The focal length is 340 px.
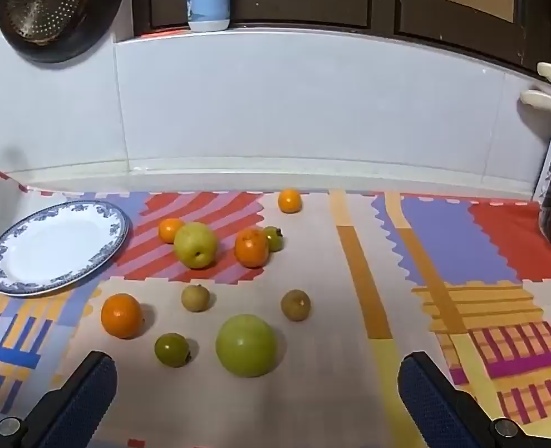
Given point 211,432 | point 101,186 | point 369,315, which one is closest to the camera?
point 211,432

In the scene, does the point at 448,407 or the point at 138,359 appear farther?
the point at 138,359

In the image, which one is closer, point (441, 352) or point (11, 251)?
point (441, 352)

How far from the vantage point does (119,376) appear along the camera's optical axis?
244 millimetres

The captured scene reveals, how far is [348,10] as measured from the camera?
17.49 inches

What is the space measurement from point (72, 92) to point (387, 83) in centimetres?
46.4

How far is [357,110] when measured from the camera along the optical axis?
0.46m

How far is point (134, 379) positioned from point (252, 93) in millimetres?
381

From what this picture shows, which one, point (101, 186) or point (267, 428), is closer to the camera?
point (267, 428)

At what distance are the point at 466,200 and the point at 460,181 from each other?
0.106ft

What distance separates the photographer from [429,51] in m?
0.41

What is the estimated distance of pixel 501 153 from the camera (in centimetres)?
48.9

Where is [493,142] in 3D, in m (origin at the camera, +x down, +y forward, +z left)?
(-0.143, 0.480, -0.365)

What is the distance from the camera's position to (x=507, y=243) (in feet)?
1.44

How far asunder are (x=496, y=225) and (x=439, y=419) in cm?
51.6

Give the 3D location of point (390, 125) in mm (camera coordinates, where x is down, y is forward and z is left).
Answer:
(-147, 475, -171)

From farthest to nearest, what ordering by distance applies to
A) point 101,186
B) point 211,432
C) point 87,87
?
point 101,186 → point 87,87 → point 211,432

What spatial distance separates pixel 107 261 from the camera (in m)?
0.38

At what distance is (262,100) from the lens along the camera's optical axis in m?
0.46

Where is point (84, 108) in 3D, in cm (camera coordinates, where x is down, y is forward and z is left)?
(-18.2, 44.6, 28.8)

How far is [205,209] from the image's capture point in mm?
481

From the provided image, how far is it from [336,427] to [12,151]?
0.64 m

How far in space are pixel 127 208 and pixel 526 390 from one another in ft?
1.82
